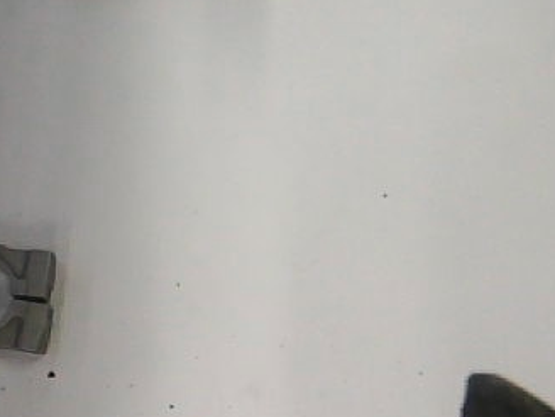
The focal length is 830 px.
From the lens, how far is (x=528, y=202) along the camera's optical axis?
0.355 metres

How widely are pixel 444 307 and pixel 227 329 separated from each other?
87mm

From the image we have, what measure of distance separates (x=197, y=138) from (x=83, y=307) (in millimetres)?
85

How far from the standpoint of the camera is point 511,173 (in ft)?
1.176

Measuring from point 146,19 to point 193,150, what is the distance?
0.063 m

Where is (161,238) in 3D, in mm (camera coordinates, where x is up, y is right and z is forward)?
(-12, -47, 333)

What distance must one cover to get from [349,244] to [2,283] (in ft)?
0.457

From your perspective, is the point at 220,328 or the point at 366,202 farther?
the point at 366,202

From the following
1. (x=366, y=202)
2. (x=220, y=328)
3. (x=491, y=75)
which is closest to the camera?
(x=220, y=328)

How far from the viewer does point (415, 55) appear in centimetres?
36.9

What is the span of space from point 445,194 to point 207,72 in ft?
0.367

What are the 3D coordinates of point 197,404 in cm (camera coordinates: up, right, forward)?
(-7.5, -3.1, 31.6)

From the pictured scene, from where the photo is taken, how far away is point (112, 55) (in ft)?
1.159

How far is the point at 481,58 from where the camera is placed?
372 mm

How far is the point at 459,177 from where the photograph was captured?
0.355m

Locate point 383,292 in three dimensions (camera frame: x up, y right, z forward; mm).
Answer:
(-34, 42, 337)

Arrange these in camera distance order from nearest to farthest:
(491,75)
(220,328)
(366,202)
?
(220,328)
(366,202)
(491,75)

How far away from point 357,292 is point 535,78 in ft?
0.402

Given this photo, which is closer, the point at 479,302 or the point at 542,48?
the point at 479,302

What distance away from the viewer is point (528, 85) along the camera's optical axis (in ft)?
1.217

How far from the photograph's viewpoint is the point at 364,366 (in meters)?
0.328

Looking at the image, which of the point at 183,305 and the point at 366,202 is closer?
the point at 183,305

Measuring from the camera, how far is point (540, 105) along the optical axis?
36.9cm
